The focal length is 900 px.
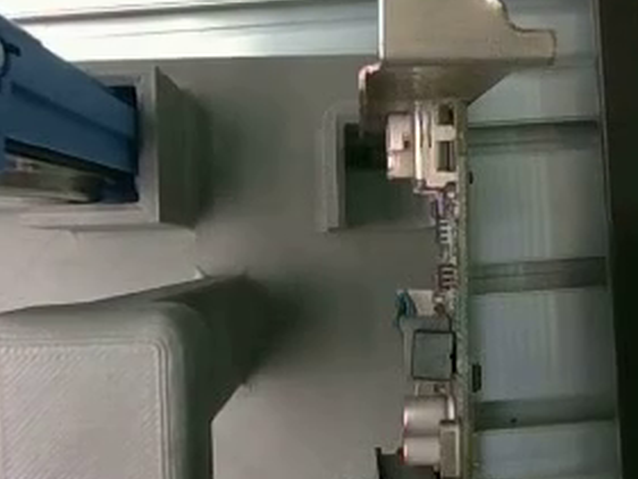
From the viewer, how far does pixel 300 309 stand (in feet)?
0.833

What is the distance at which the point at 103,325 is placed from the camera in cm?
11.5

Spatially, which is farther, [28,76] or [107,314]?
[28,76]

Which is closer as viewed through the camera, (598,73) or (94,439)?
(94,439)

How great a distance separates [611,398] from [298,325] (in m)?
0.093

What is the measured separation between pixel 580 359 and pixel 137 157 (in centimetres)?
13.5

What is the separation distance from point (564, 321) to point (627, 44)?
79 mm

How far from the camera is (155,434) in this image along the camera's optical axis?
11.3 cm

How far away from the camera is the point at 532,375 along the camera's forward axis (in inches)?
10.03

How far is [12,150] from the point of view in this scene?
0.150 meters

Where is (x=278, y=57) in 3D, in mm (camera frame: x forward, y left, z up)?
(254, 11, 51)

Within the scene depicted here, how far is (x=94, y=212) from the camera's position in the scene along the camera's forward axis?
0.217 metres

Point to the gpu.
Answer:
[434,282]

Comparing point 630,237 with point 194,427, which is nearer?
point 194,427

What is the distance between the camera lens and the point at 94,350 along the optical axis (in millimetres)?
114

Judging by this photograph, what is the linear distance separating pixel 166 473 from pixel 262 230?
5.69 inches

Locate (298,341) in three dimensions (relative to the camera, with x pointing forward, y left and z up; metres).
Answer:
(0.254, 0.006, -0.029)

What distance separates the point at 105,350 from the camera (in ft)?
0.373
